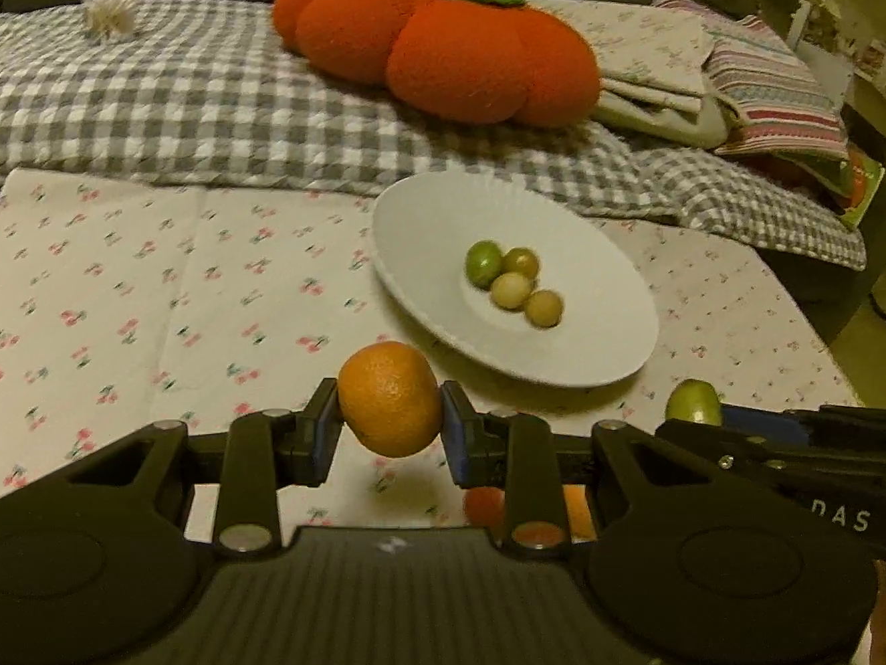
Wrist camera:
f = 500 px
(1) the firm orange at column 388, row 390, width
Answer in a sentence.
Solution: Measured across, the firm orange at column 388, row 390 comes to 1.1in.
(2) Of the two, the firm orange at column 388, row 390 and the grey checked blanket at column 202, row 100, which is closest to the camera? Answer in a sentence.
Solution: In the comparison between the firm orange at column 388, row 390 and the grey checked blanket at column 202, row 100, the closer to the camera is the firm orange.
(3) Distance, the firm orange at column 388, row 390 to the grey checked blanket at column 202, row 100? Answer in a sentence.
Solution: distance from the firm orange at column 388, row 390 to the grey checked blanket at column 202, row 100 is roughly 13.7in
